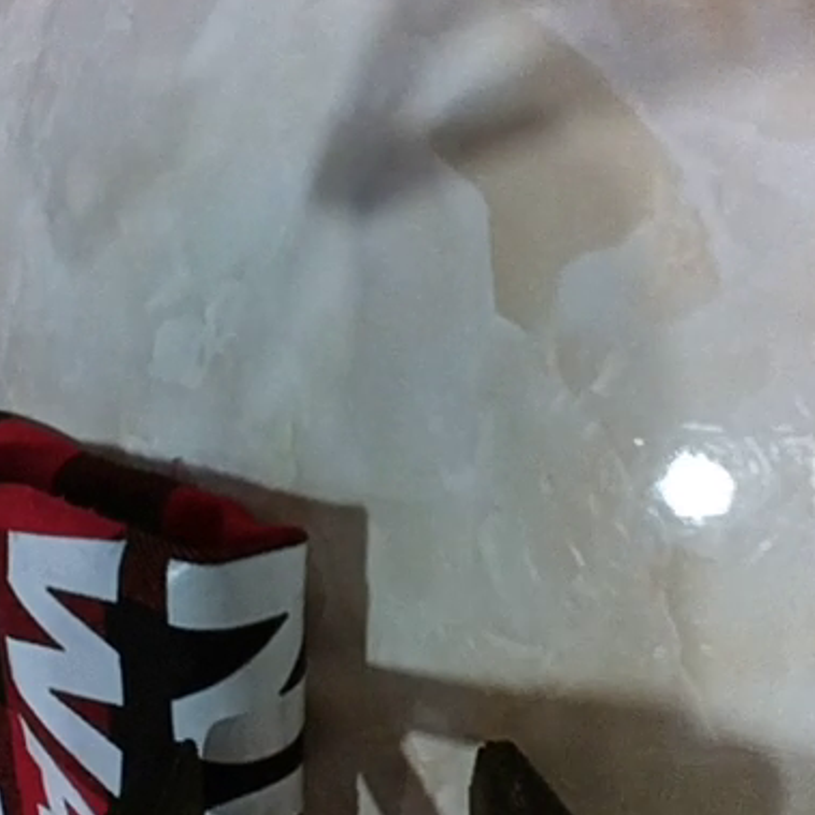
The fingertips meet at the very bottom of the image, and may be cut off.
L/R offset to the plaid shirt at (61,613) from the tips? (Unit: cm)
4.4 centimeters to the left

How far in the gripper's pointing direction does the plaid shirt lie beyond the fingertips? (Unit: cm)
About 2.2 centimeters

